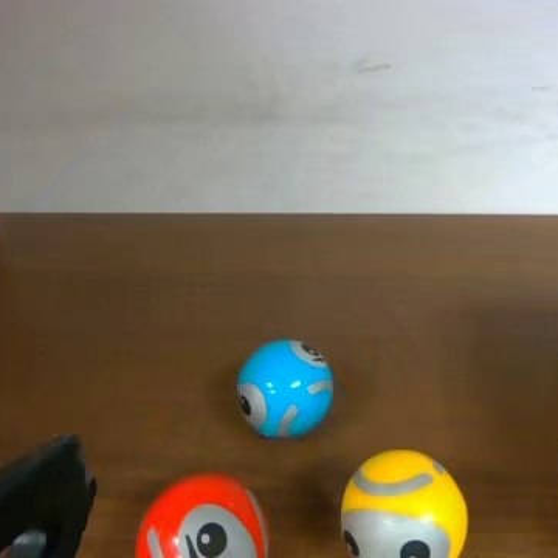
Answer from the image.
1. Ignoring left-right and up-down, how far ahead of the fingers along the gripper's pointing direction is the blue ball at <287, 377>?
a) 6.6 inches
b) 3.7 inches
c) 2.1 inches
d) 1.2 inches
a
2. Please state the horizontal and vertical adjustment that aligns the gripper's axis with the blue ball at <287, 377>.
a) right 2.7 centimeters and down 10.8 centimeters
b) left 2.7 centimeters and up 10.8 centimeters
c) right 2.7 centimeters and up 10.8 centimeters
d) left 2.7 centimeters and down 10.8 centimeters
d
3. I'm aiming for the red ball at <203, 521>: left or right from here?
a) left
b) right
a
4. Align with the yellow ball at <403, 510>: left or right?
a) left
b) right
b
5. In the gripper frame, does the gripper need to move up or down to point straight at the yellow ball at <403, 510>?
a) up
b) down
b
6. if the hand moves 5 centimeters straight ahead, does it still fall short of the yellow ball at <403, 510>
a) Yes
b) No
a
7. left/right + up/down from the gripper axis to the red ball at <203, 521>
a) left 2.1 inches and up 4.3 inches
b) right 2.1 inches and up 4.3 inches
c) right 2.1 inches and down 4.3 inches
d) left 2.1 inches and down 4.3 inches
d
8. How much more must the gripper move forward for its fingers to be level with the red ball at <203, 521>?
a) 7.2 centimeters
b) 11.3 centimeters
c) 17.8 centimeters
a
